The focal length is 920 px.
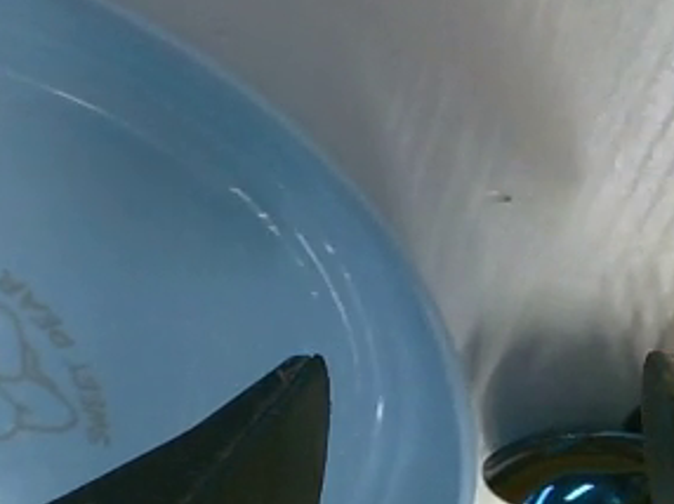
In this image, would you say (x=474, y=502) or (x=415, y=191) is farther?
(x=474, y=502)

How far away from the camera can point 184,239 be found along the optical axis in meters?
0.174

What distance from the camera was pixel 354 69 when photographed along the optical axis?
0.503 ft

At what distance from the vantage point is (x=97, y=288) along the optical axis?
0.182 m

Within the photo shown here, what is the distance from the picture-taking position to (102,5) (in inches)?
5.92

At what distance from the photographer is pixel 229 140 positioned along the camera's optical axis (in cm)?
16.2

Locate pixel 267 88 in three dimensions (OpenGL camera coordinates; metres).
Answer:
(-0.011, 0.027, -0.157)

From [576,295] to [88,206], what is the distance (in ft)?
0.300

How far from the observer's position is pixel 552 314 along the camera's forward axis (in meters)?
0.177

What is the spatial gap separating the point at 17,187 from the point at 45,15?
33 millimetres

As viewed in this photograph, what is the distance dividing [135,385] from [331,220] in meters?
0.057

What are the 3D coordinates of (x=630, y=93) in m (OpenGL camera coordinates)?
(0.050, 0.027, -0.151)

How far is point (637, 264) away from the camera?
0.169 m

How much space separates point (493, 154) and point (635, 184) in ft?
0.087

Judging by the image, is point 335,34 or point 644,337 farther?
point 644,337

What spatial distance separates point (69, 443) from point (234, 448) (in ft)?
0.369

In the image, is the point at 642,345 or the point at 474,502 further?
the point at 474,502

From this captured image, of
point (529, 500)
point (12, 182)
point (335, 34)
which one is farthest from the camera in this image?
point (529, 500)

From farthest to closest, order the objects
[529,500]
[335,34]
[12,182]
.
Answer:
[529,500], [12,182], [335,34]

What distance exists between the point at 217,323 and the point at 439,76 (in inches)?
2.63

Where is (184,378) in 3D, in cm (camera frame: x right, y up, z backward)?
(-3.0, -2.6, -19.3)

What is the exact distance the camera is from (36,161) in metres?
0.168

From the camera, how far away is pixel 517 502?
0.657 feet
